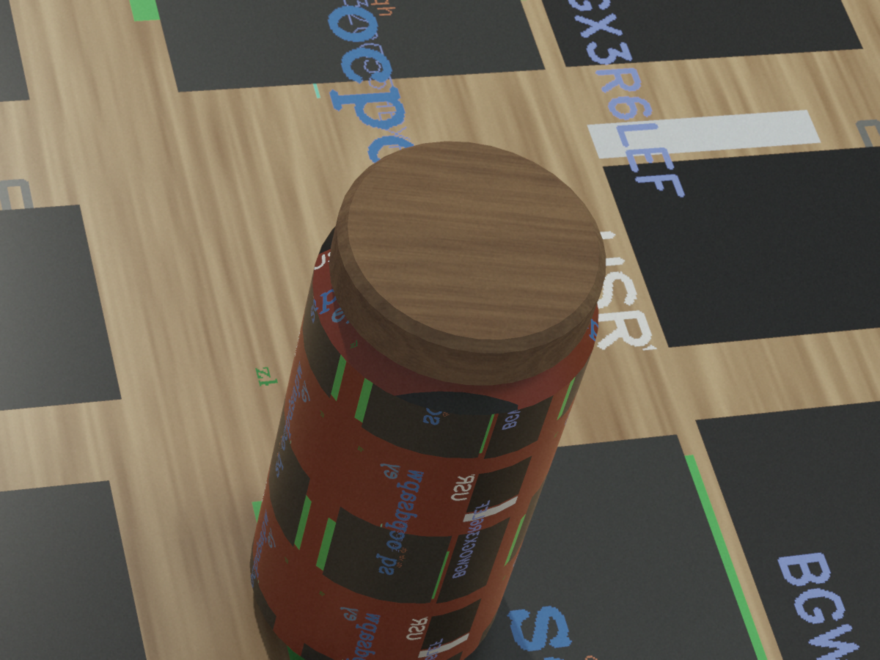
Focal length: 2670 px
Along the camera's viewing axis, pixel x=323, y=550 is 61cm out.
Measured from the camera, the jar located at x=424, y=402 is 55cm away.
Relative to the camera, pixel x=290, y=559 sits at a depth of 62cm.
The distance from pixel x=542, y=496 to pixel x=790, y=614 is 7cm.
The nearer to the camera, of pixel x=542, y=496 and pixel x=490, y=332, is pixel x=490, y=332.
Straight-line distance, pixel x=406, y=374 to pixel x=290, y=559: 8cm.
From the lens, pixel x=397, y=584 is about 61cm away.
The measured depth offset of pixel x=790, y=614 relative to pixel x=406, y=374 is 13cm.
